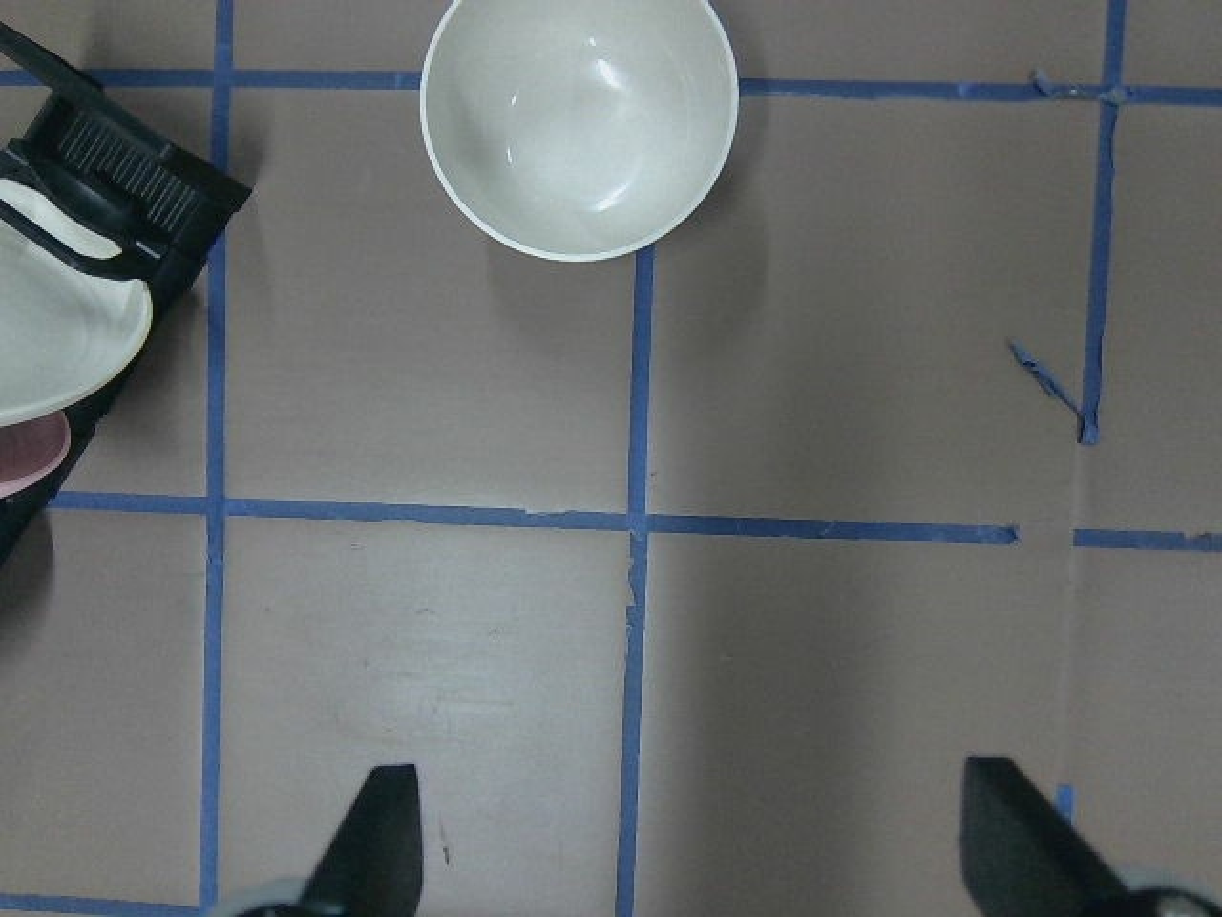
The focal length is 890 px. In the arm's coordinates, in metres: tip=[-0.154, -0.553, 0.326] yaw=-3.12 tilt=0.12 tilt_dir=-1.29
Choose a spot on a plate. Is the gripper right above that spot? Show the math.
Plate: at (73, 325)
Where the gripper would land: (664, 567)
Offset right in the image: about -0.303 m
Offset up in the image: about 0.136 m
Image right, in the arm's axes = (cos(yaw), sin(yaw)) = (cos(-3.12), sin(-3.12)) = (-1.000, -0.022)
Image up, in the arm's axes = (-sin(yaw), cos(yaw)) = (0.022, -1.000)
Move = offset right * image right + offset up * image up = -0.303 * (-1.000, -0.022) + 0.136 * (0.022, -1.000) = (0.306, -0.129) m
New position = tip + move = (-0.154, -0.553) + (0.306, -0.129) = (0.152, -0.682) m
Distance to move = sqrt(0.306^2 + (-0.129)^2) = 0.332 m
Lined up (within 0.02 m)? 0.332 >= 0.02, so no
